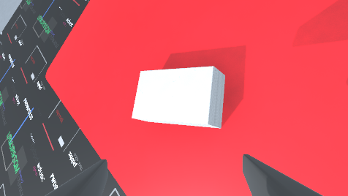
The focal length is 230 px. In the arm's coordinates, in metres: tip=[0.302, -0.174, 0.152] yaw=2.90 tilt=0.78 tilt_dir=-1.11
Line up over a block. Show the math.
Block: at (180, 96)
Going straight down, the gripper lands at: (231, 164)
Offset right in the image: about -0.031 m
Offset up in the image: about 0.058 m
Image right, in the arm's axes = (cos(yaw), sin(yaw)) = (cos(2.90), sin(2.90)) = (-0.971, 0.239)
Image up, in the arm's axes = (-sin(yaw), cos(yaw)) = (-0.239, -0.971)
Move = offset right * image right + offset up * image up = -0.031 * (-0.971, 0.239) + 0.058 * (-0.239, -0.971) = (0.016, -0.064) m
Goal = tip + move = (0.302, -0.174) + (0.016, -0.064) = (0.318, -0.238) m
Distance to move = sqrt(0.016^2 + (-0.064)^2) = 0.066 m
Already lined up (within 0.02 m)? 0.066 >= 0.02, so no
